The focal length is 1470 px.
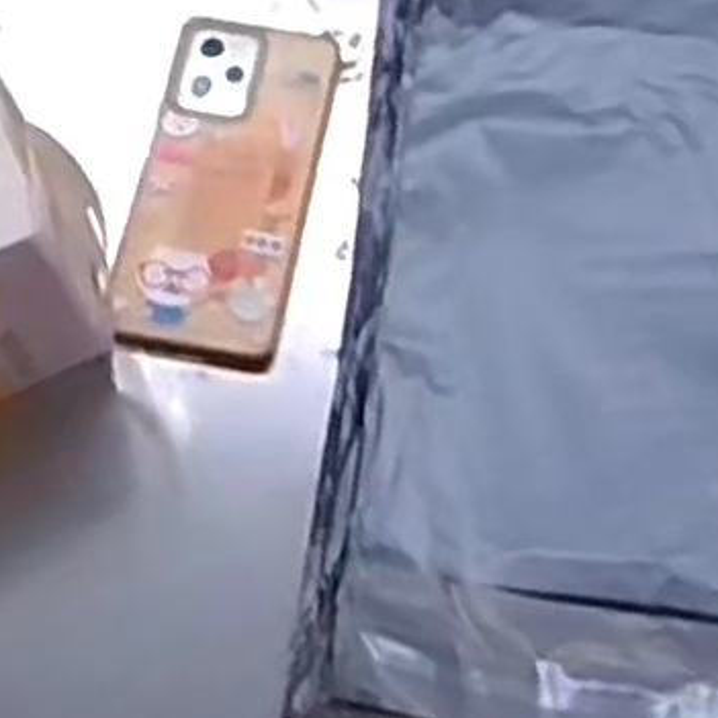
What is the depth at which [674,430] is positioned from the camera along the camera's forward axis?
626 millimetres

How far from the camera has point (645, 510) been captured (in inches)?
24.17

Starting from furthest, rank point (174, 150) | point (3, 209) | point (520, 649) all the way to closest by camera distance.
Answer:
point (174, 150) > point (520, 649) > point (3, 209)

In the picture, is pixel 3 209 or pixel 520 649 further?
pixel 520 649

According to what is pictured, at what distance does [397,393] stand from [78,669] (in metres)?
0.189

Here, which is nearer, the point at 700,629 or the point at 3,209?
the point at 3,209

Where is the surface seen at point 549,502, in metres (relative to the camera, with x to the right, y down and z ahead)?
(0.079, 0.059, 0.614)

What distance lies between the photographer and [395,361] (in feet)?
2.072

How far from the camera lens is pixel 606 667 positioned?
1.931 ft

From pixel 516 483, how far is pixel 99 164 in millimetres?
240

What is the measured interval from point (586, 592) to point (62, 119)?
32.1cm

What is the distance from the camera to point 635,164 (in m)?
0.671

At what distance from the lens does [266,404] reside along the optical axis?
2.177ft

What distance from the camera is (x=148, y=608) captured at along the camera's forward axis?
0.667 m

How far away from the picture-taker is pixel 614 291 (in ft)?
2.128

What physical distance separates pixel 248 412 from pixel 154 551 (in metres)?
0.076

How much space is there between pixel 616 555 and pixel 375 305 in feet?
0.482

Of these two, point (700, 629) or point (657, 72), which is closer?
point (700, 629)

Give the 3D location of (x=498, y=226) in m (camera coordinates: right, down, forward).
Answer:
(0.062, -0.060, 0.653)

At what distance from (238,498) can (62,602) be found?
9.3 cm

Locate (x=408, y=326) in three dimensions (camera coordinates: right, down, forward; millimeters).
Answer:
(21, -14, 637)

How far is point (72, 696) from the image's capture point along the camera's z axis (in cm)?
65.9

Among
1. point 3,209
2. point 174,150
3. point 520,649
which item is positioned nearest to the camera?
point 3,209
